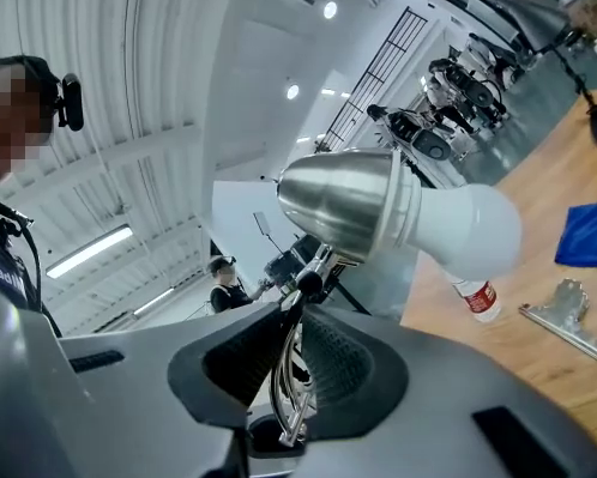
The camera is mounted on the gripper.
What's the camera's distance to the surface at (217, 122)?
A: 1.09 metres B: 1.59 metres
B

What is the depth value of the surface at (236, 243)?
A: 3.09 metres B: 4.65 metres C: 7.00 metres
A

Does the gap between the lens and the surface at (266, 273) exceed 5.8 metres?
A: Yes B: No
B

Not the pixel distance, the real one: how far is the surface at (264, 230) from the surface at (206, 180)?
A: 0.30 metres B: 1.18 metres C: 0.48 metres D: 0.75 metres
B

